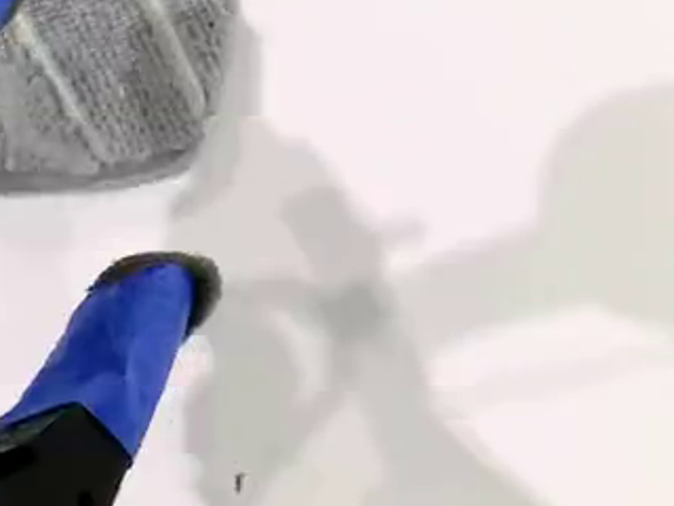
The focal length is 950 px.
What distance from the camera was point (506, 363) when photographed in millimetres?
185

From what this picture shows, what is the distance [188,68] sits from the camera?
184 mm

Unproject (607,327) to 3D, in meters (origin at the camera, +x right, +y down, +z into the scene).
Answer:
(0.048, 0.013, 0.178)

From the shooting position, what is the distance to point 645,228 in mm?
172

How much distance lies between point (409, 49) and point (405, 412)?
71 mm

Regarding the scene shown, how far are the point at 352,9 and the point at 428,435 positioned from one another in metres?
0.084

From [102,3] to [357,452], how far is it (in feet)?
0.344

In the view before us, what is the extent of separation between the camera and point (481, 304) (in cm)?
18.3

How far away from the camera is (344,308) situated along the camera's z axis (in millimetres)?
192

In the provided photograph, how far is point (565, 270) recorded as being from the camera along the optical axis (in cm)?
17.7

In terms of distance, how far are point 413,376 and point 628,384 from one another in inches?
1.53

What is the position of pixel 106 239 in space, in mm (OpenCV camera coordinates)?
(-50, -3, 204)

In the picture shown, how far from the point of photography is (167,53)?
0.184m

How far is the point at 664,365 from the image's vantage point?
0.579ft

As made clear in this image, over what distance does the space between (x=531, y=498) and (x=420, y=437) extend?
2.3 centimetres

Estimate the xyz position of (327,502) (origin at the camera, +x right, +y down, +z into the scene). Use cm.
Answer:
(-0.2, 5.2, 20.4)

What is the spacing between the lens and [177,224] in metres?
0.198
